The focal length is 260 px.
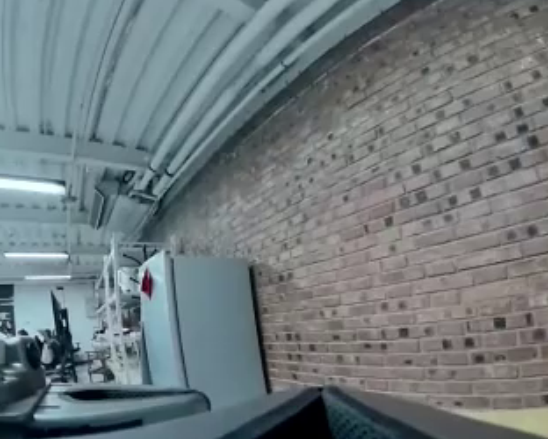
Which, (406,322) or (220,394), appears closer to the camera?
(406,322)

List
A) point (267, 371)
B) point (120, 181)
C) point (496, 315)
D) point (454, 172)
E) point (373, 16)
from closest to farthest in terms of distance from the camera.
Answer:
point (496, 315) < point (454, 172) < point (373, 16) < point (267, 371) < point (120, 181)

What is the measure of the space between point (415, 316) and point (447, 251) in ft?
0.962

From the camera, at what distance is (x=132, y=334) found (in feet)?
7.507

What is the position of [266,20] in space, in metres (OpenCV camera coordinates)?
(-0.072, -1.029, 1.238)

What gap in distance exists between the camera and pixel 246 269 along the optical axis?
172.0 centimetres

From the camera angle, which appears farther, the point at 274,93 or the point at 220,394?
the point at 274,93

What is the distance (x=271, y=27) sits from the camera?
4.498 feet

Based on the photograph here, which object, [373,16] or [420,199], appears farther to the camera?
[373,16]

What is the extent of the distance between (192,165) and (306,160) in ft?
5.310

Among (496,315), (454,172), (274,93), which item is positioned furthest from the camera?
(274,93)

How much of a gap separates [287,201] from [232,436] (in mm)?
1545

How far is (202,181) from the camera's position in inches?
101.46

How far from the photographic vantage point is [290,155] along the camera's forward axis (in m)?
1.618

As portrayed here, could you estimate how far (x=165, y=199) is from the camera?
3.394 meters

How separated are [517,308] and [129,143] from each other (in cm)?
326.0

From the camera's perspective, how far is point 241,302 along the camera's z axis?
1.606 m

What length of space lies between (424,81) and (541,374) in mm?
1252

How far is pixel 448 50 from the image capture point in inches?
35.81

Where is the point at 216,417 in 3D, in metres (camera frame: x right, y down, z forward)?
(-0.022, 0.067, 0.077)

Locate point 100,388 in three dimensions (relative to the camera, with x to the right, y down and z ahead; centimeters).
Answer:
(-13.5, 12.0, 16.1)

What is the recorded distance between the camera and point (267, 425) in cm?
7.0

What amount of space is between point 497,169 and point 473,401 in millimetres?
876
